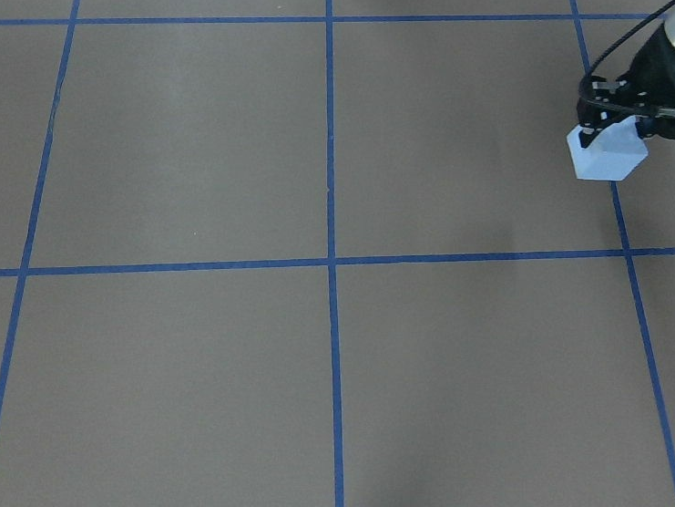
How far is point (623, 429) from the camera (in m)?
0.759
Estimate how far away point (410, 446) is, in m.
0.748
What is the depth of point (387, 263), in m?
0.837
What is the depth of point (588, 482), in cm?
73.7
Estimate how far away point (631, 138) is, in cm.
72.9
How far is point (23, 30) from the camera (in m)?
0.964
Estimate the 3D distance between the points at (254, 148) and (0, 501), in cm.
50.9
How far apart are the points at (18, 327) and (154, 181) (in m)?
0.244
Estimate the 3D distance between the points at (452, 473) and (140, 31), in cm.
76.2
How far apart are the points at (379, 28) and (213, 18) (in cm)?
25.9
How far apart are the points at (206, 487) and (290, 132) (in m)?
0.466
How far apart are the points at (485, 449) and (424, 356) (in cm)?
12.7
